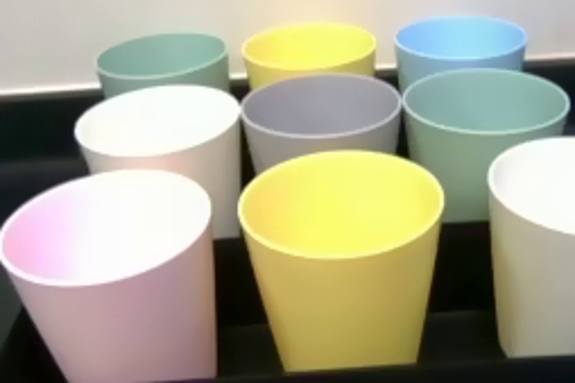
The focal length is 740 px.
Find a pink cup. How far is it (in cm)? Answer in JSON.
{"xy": [103, 245], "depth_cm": 30.5}
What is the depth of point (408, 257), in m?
0.262
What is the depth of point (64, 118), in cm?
49.9
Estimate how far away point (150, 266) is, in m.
0.250
